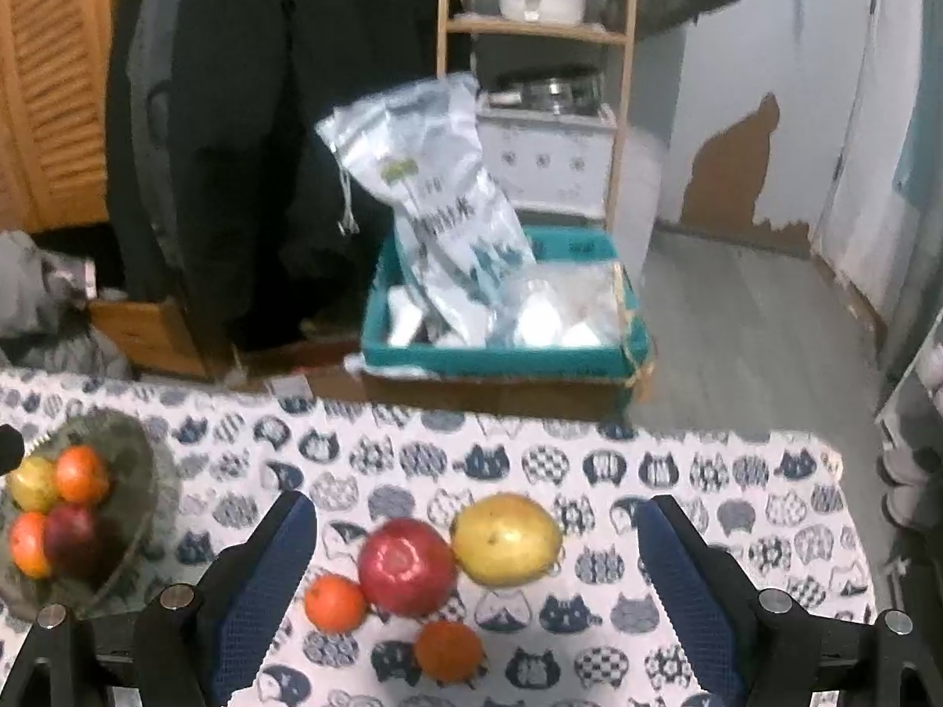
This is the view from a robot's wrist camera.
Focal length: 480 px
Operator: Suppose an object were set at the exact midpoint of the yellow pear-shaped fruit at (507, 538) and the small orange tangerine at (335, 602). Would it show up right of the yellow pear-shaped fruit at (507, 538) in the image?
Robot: No.
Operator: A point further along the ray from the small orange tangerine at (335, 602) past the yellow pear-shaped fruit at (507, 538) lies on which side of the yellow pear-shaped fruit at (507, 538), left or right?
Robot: Right.
